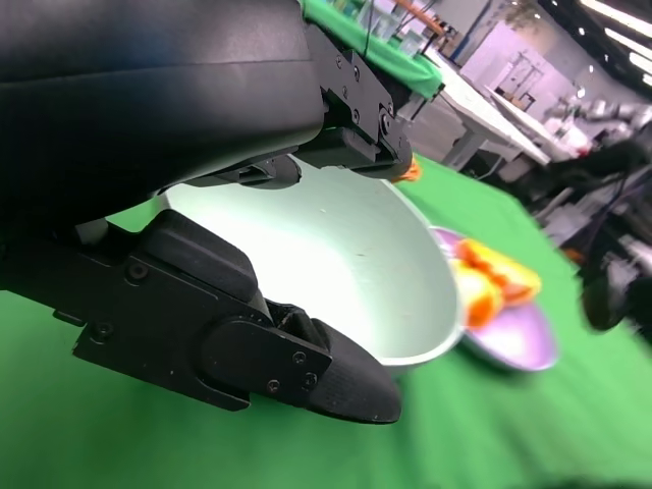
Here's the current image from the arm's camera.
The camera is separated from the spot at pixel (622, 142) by 1.73 m.
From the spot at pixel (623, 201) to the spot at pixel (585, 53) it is 2.79 m.
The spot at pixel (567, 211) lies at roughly 2.64 m from the camera.
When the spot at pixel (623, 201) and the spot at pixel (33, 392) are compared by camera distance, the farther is the spot at pixel (623, 201).
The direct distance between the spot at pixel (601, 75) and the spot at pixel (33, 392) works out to 5.68 m.
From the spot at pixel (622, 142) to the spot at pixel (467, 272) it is 1.81 m.
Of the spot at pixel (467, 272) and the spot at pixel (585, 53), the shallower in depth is the spot at pixel (467, 272).
